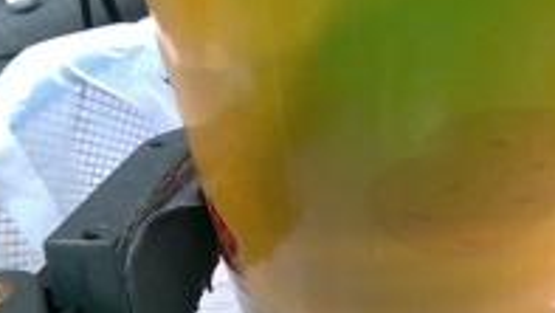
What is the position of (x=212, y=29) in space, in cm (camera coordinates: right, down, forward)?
(-0.5, -1.0, 5.1)

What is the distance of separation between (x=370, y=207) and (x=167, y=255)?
3.4 centimetres

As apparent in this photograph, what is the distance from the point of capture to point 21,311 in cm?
6.8

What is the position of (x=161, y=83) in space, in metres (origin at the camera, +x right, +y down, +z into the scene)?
(-0.035, -0.023, 0.196)

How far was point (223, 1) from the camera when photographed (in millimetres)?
48

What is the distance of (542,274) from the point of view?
62 mm

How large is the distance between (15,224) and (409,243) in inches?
5.82

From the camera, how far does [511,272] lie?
0.200 ft

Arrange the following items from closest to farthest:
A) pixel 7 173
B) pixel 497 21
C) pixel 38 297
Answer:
pixel 497 21
pixel 38 297
pixel 7 173

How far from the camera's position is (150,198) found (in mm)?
81

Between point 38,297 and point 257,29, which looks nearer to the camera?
point 257,29

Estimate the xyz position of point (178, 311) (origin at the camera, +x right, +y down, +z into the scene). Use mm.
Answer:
(-13, 21, 86)

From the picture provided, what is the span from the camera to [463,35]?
0.042 meters

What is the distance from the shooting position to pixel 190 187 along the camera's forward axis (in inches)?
3.44

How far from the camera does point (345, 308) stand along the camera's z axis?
2.77 inches

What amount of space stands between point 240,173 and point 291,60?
18 millimetres

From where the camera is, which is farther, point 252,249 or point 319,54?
point 252,249

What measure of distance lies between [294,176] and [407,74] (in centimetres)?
1.7

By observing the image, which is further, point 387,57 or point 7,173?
point 7,173

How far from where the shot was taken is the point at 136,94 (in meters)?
0.195

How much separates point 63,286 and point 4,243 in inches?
4.52

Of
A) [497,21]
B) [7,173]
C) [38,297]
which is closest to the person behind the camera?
[497,21]
